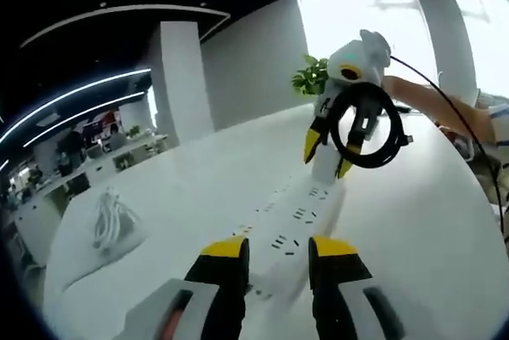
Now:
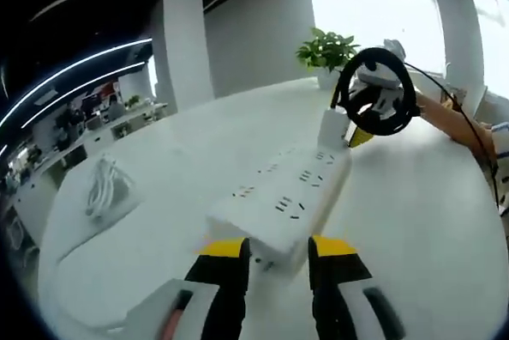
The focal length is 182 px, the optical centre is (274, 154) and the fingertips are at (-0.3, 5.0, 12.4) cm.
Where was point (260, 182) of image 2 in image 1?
[258, 221]
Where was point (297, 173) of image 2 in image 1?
[292, 210]
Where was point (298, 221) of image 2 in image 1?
[293, 257]
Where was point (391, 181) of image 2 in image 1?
[385, 206]
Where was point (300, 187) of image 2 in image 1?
[294, 225]
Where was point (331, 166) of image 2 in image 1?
[324, 201]
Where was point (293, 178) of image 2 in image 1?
[288, 216]
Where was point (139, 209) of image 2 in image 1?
[145, 245]
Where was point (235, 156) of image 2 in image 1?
[234, 194]
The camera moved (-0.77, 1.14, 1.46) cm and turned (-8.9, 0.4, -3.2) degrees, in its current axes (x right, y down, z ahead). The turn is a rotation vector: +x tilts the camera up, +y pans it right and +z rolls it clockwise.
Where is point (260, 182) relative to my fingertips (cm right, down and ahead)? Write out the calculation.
Match in image 1: (258, 221)
Lens distortion: small
Corrected for the turn = (258, 221) rotated by (8.9, -0.4, 3.2) degrees = (255, 189)
Parallax in y = 189 - 182 = 7 px, too small to triangulate
Depth ~ 17.1 cm
Right of the camera = (x - centre x) * depth / focal length = (260 - 274) * 17.1 / 182 = -1.3 cm
Down from the camera = (y - centre y) * depth / focal length = (182 - 154) * 17.1 / 182 = 2.6 cm
Offset = (right, down, depth) - fingertips = (-1.3, 2.6, 17.1) - (-0.3, 5.0, 12.4) = (-1.0, -2.4, 4.7) cm
Between the fingers? no
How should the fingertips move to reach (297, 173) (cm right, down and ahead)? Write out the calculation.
Match in image 1: (292, 210)
Lens distortion: small
Corrected for the turn = (292, 210) rotated by (8.9, -0.4, 3.2) degrees = (288, 181)
Parallax in x = 288 - 297 = -9 px, too small to triangulate
Depth ~ 18.7 cm
Right of the camera = (x - centre x) * depth / focal length = (297 - 274) * 18.7 / 182 = 2.4 cm
Down from the camera = (y - centre y) * depth / focal length = (173 - 154) * 18.7 / 182 = 2.0 cm
Offset = (right, down, depth) - fingertips = (2.4, 2.0, 18.7) - (-0.3, 5.0, 12.4) = (2.7, -3.0, 6.3) cm
Between the fingers? no
